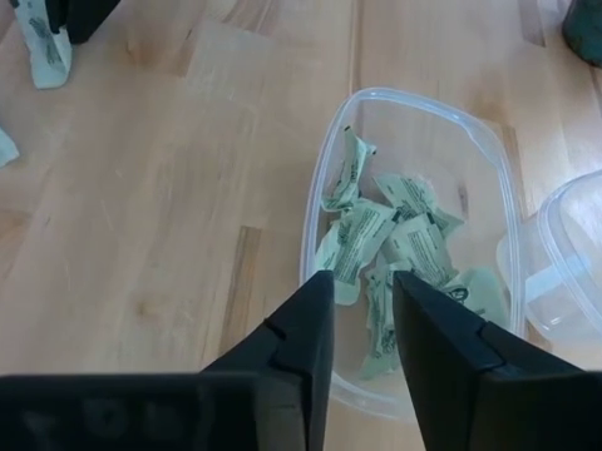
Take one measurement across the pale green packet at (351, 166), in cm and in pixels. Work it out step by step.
Actual size ≈ 3.8 cm
Opposite edges: (337, 209), (360, 140)
Apparent size = sqrt((360 - 337)^2 + (209 - 140)^2) = 73 px
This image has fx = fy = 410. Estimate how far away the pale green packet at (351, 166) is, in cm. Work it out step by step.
Distance from the camera = focal length * actual size / apparent size = 410 * 3.8 / 73 = 21.3 cm
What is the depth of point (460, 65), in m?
0.298
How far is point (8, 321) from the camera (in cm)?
15.8
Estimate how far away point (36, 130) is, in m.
0.189
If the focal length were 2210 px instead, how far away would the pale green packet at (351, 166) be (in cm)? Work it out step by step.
Distance from the camera = focal length * actual size / apparent size = 2210 * 3.8 / 73 = 115.0 cm
